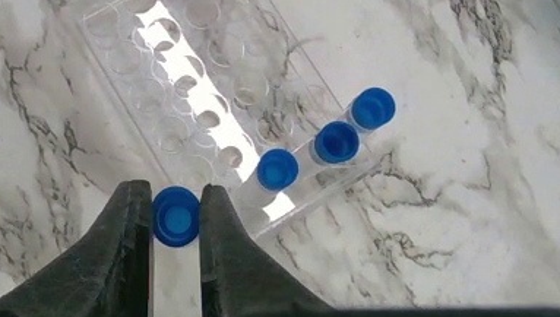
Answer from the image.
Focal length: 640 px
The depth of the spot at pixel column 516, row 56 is 12.4 in.
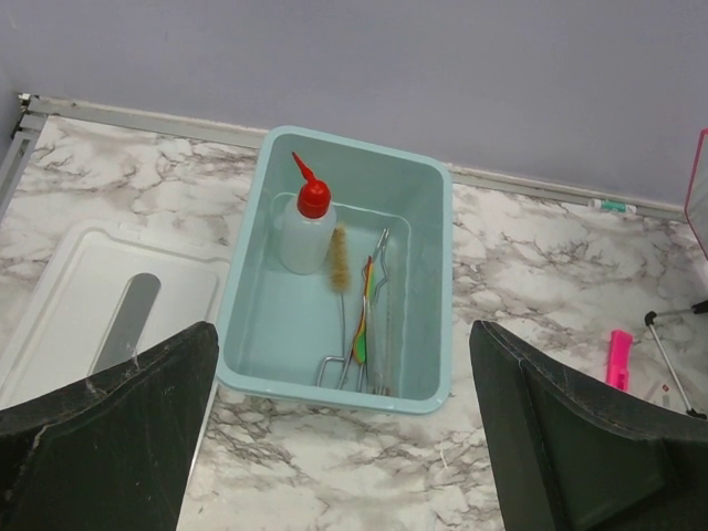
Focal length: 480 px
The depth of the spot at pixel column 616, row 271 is 28.3 in.
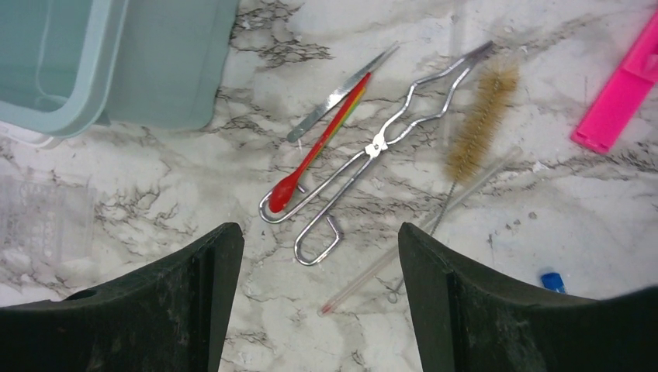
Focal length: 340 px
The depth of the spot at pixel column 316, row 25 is 11.7 in.
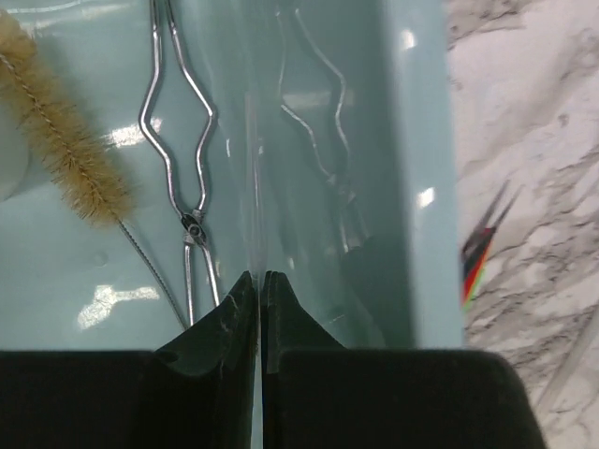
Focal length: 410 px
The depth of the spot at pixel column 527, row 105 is 9.4 in.
